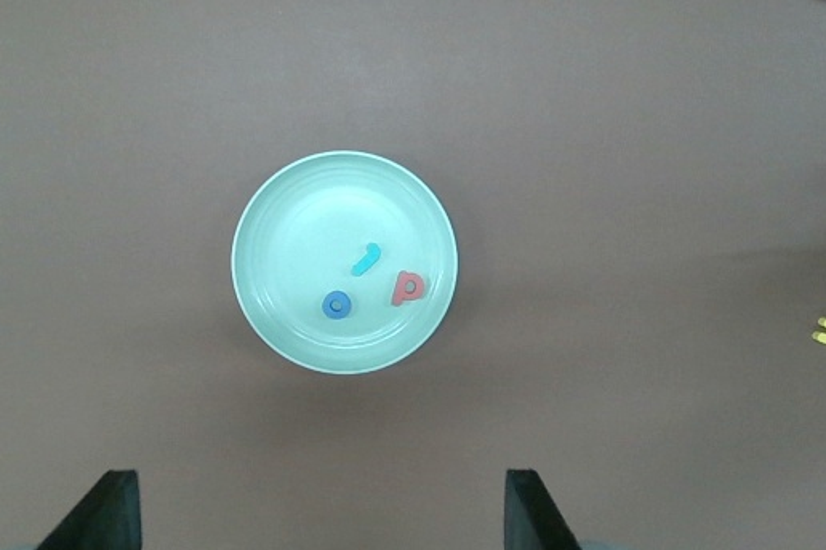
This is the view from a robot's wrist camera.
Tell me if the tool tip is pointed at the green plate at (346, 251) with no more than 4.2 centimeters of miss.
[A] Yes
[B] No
A
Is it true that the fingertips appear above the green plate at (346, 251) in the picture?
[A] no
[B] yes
A
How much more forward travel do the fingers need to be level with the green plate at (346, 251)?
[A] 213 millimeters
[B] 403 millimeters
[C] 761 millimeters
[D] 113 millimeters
B
